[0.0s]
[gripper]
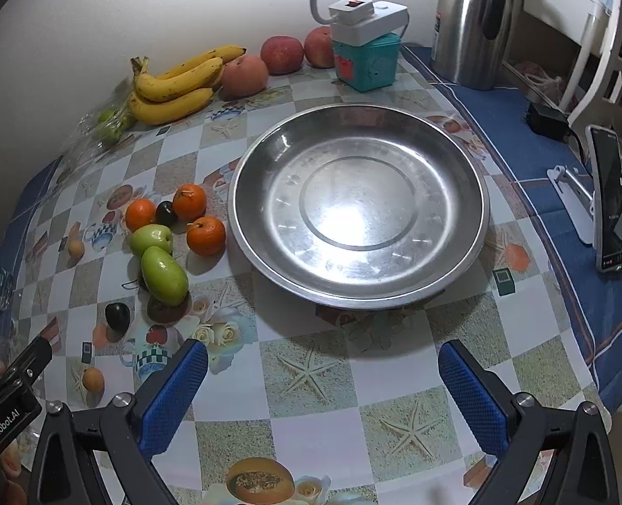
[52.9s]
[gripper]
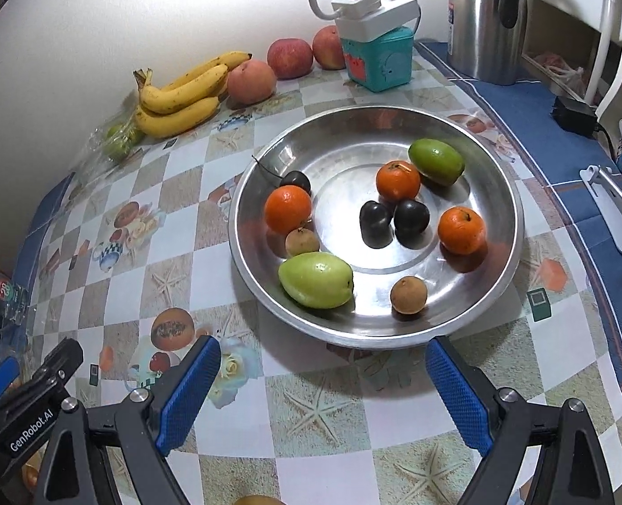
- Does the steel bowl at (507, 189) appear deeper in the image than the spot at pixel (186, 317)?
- no
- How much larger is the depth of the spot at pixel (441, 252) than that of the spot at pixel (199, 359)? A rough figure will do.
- about 11 centimeters
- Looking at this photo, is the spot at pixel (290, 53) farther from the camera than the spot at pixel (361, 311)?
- yes
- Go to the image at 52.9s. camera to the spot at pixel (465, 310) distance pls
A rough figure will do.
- about 14 centimeters
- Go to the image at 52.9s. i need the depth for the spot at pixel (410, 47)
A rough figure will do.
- about 27 centimeters
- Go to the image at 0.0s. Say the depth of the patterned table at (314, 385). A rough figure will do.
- about 19 centimeters
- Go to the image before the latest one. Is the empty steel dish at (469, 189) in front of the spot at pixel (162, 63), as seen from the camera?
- yes
